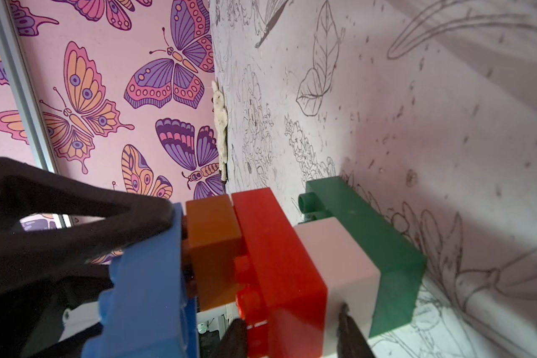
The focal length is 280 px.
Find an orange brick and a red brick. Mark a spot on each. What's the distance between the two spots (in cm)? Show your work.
Orange brick: pixel (211, 248), depth: about 10.5 cm
Red brick: pixel (284, 267), depth: about 9.5 cm
Gap in the image plane: about 2.7 cm
Depth gap = 10.5 - 9.5 = 1.0 cm
Straight-line distance = sqrt(gap in the image plane^2 + depth gap^2) = sqrt(2.7^2 + 1.0^2) = 2.9 cm
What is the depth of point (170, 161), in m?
0.746
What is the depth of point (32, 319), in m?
0.118
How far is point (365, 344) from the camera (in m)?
0.079
